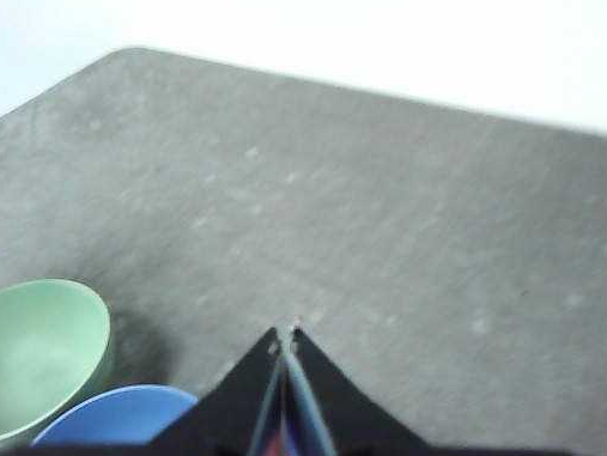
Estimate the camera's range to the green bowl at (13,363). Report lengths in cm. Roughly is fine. Seen from the camera, the green bowl at (13,363) lies at a depth of 46 centimeters.
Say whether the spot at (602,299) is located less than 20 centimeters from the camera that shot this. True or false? False.
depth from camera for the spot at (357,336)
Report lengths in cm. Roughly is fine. Measured from the camera, the spot at (357,336) is 47 centimeters away.
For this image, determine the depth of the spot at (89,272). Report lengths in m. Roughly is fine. In this image, the depth of the spot at (89,272) is roughly 0.56 meters.
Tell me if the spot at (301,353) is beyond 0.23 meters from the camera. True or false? False.
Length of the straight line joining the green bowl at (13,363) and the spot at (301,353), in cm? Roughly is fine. The actual distance between the green bowl at (13,363) and the spot at (301,353) is close to 44 centimeters.
